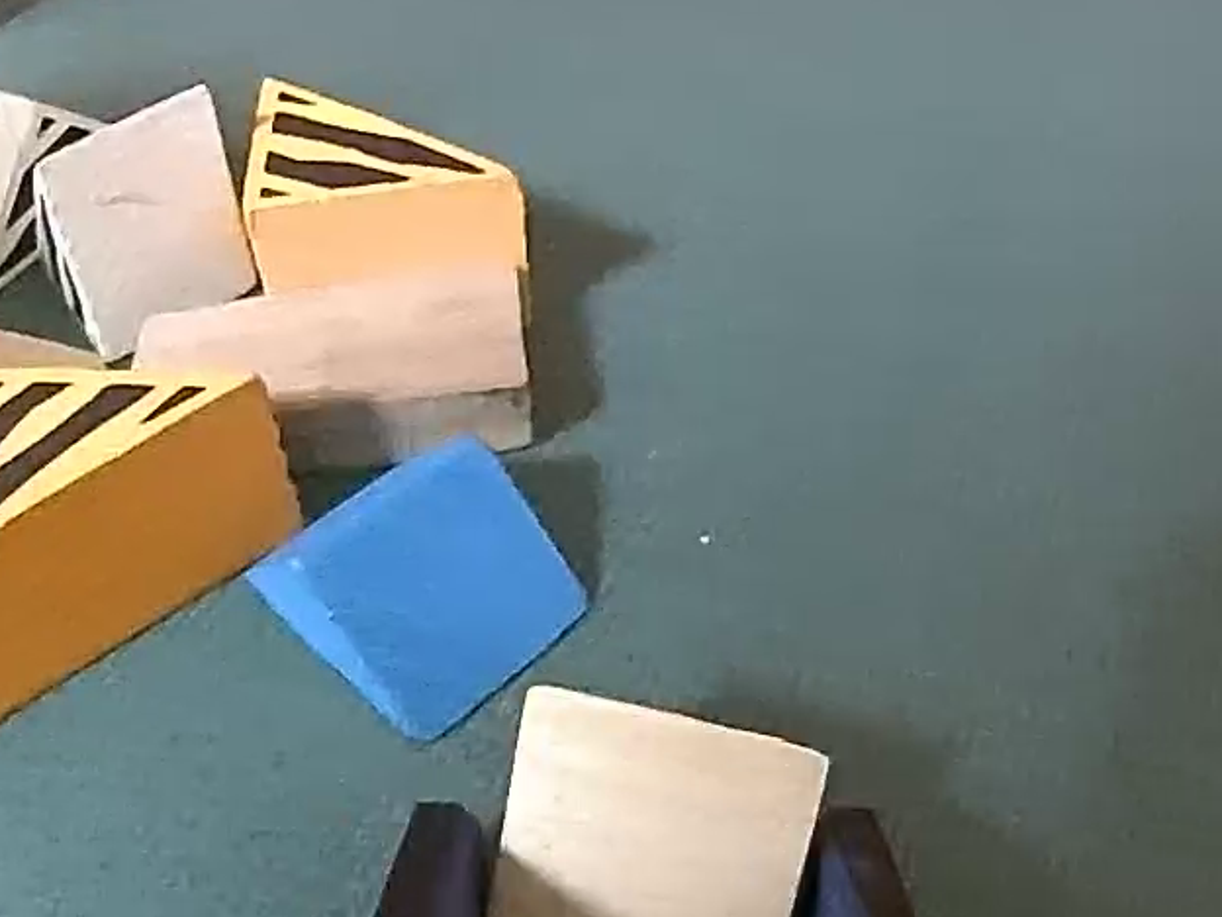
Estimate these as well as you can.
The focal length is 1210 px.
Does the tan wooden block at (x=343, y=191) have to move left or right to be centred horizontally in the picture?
right
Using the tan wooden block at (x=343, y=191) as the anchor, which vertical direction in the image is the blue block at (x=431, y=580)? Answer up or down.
down
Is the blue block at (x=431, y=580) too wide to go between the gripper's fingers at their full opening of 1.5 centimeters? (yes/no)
yes
